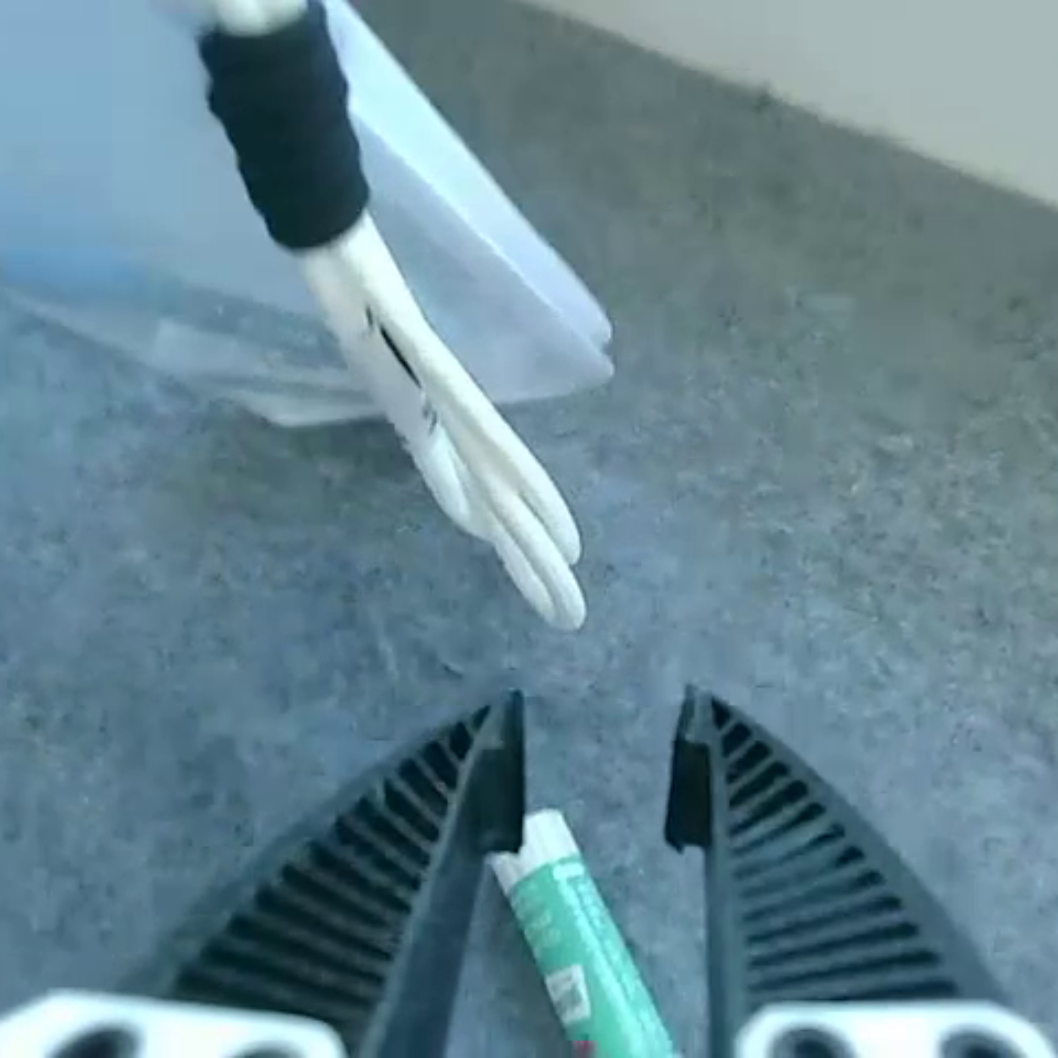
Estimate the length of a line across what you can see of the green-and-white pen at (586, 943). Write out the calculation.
Actual size ≈ 2.0 cm
Endpoints: (537, 967), (618, 928)
Size in pixels = √((618 − 537)² + (967 − 928)²) = 90 px
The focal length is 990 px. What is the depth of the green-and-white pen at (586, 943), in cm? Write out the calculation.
Depth = focal length × actual size / size in pixels = 990 × 2.0 / 90 = 22.0 cm
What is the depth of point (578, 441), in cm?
32.5
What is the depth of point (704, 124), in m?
0.446
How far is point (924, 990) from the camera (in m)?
0.079
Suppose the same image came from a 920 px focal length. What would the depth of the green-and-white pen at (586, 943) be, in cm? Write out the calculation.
Depth = focal length × actual size / size in pixels = 920 × 2.0 / 90 = 20.4 cm
